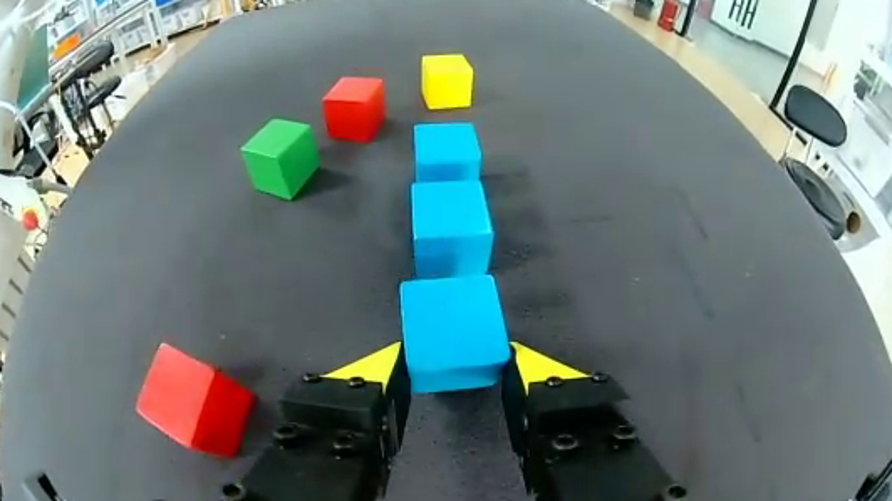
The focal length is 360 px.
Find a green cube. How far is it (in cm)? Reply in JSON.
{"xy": [280, 156], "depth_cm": 15.7}
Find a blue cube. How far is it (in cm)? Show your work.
Position in the image: (455, 340)
Endpoints: (402, 338), (506, 328)
Size in pixels = √((506 − 402)² + (338 − 328)²) = 104 px
Real size ≈ 2.9 cm
Distance = focal length × real size ÷ size in pixels = 360 × 2.9 ÷ 104 = 10.0 cm
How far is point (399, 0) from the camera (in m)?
0.442
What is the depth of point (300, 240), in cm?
15.7
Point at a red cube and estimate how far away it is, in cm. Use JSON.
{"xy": [354, 104], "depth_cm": 19.3}
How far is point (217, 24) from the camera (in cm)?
281.7
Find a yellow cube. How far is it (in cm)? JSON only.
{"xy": [445, 72], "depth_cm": 22.3}
